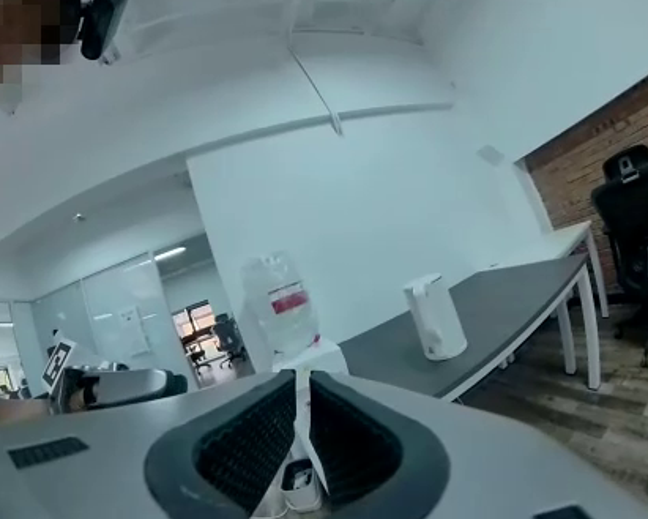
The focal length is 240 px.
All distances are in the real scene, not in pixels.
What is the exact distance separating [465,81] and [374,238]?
1794mm

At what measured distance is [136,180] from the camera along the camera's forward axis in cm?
124.1

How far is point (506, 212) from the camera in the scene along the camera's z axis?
70.19 inches

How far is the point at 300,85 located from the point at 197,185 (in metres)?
1.02

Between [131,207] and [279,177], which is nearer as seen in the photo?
[279,177]

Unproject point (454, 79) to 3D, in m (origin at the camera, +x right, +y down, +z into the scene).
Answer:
(1.269, -1.656, 1.781)

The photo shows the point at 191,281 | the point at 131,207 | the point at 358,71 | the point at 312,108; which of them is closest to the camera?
the point at 312,108

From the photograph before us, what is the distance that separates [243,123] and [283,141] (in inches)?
10.99

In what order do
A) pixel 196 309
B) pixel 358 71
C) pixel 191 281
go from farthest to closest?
pixel 196 309 > pixel 191 281 > pixel 358 71

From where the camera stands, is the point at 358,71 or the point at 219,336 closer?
the point at 358,71

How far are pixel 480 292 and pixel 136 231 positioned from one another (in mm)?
3840

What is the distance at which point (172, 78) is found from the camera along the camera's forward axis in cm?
126.4

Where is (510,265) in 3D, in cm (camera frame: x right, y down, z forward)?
(124.1, 4.7, 139.6)

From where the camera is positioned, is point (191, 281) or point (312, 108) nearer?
point (312, 108)

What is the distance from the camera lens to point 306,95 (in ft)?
4.78

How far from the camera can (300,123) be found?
1.43m

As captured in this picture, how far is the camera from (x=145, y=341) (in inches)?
105.04

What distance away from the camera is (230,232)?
125.2 cm

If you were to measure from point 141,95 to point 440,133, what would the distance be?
2.34 m

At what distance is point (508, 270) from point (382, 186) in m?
0.96

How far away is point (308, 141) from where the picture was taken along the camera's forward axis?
56.93 inches

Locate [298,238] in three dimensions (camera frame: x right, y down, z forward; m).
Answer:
(-0.142, -0.117, 1.337)

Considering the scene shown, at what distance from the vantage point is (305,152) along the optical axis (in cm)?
142.8
